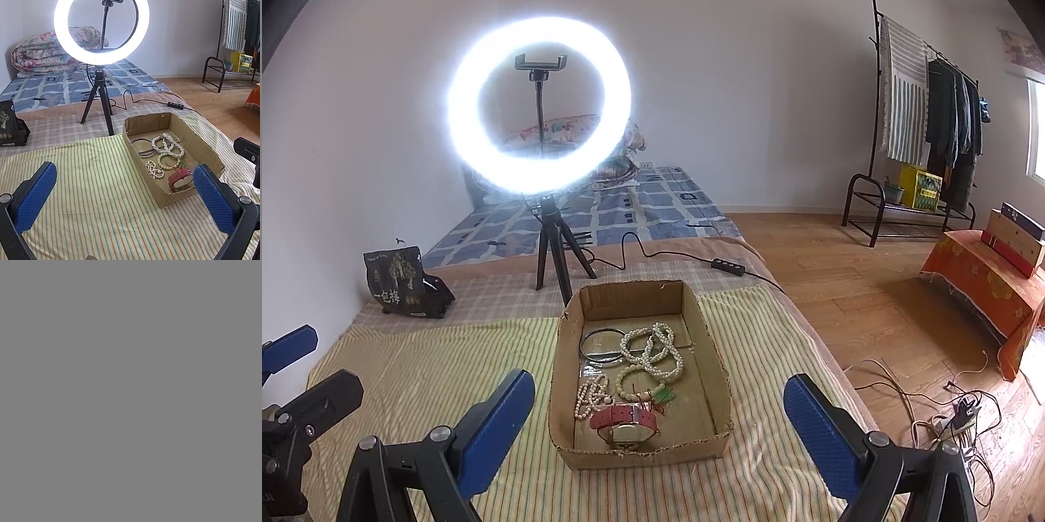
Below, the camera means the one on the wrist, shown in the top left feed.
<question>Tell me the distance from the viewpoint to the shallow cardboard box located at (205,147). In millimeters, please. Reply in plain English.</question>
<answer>The shallow cardboard box located at (205,147) has a depth from the camera of 387 mm.</answer>
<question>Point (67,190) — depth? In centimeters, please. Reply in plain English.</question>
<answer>Point (67,190) sits 33.2 cm from the camera.</answer>
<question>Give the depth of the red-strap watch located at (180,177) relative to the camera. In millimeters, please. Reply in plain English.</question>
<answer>Relative to the camera, the red-strap watch located at (180,177) sits at a depth of 309 mm.</answer>
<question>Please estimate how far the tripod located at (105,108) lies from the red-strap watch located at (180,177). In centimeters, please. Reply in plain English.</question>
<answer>A string stretched from the tripod located at (105,108) to the red-strap watch located at (180,177) would measure 29.2 cm.</answer>
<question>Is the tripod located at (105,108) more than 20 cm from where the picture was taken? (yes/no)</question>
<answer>Yes.</answer>
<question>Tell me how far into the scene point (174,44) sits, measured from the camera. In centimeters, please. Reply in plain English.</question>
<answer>Seen from the camera, point (174,44) lies at a depth of 177.2 cm.</answer>
